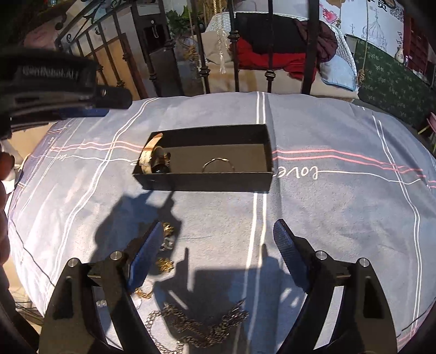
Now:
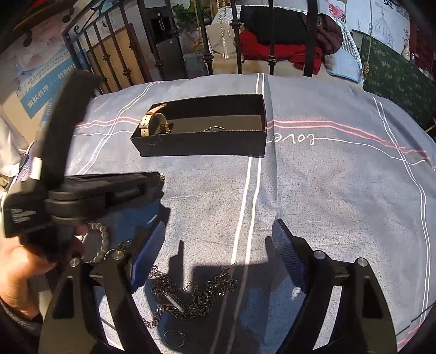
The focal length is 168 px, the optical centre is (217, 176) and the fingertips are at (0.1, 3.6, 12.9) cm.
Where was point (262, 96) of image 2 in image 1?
[266, 126]
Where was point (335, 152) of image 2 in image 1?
[337, 186]
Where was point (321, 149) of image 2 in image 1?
[324, 183]
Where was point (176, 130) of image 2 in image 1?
[177, 164]
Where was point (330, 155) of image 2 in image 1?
[332, 189]
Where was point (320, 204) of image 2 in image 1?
[321, 240]
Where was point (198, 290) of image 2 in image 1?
[214, 322]
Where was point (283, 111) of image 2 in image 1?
[286, 139]
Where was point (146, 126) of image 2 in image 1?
[147, 163]
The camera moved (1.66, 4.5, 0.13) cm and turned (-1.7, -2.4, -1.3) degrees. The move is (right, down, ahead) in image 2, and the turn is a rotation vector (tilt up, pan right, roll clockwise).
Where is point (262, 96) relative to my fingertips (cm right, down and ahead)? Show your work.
Same point in image 1: (266, 126)
Lens distortion: too large to triangulate
Depth ≈ 23.5 cm
Right of the camera ≈ 7.0 cm
Down from the camera ≈ -12.5 cm
From the fingertips = (right, down, depth) - fingertips = (7.0, -12.5, 23.5) - (0.1, 3.6, 12.9) = (6.9, -16.1, 10.6) cm
Between the fingers? no
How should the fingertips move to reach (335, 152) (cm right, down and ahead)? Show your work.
Same point in image 1: (337, 186)
Lens distortion: too large to triangulate
Depth ≈ 19.0 cm
Right of the camera ≈ 16.5 cm
Down from the camera ≈ -3.4 cm
From the fingertips = (right, down, depth) - fingertips = (16.5, -3.4, 19.0) - (0.1, 3.6, 12.9) = (16.4, -7.0, 6.1) cm
Between the fingers? no
